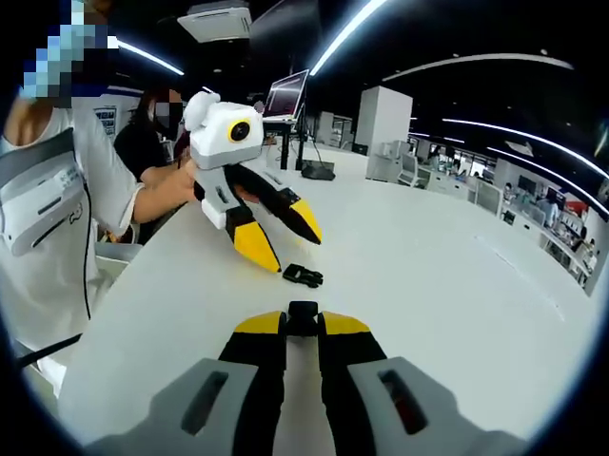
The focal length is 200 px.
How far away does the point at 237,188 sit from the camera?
0.772 ft

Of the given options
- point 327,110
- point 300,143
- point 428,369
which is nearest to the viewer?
point 428,369

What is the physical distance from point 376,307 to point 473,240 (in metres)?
0.39

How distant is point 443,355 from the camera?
0.10 metres

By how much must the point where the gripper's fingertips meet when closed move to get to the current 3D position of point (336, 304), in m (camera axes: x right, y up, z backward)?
(0.016, -0.008, -0.028)

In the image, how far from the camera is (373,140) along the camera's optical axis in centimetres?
430.9

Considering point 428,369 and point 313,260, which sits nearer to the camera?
point 428,369

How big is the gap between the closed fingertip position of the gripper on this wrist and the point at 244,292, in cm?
6.5

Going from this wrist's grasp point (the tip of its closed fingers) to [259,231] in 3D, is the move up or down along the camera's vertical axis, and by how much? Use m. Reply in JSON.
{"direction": "up", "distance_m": 0.052}

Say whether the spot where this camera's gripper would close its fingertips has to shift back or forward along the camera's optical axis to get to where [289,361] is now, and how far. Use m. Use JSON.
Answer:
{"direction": "back", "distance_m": 0.024}

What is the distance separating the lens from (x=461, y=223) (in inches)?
17.21

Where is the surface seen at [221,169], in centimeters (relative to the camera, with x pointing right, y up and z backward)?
(-9.0, 6.3, -20.0)

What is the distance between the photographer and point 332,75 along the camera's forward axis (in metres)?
4.00

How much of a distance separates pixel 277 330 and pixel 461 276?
264mm

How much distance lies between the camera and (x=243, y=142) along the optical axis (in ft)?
0.63

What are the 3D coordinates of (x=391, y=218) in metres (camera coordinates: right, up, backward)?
(0.172, 0.017, -0.367)

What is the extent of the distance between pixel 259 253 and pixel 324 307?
0.07m

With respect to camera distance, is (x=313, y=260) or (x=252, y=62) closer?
(x=313, y=260)

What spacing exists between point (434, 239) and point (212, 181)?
1.174ft

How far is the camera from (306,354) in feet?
0.36

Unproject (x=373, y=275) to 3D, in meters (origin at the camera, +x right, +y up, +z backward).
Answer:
(0.073, -0.051, -0.197)

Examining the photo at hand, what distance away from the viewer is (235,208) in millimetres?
178

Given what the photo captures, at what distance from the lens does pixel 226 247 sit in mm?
205

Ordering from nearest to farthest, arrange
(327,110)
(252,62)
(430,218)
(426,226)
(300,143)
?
(426,226)
(430,218)
(300,143)
(252,62)
(327,110)

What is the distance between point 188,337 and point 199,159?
16.8cm

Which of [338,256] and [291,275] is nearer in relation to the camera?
[291,275]

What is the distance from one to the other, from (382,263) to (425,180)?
3302 millimetres
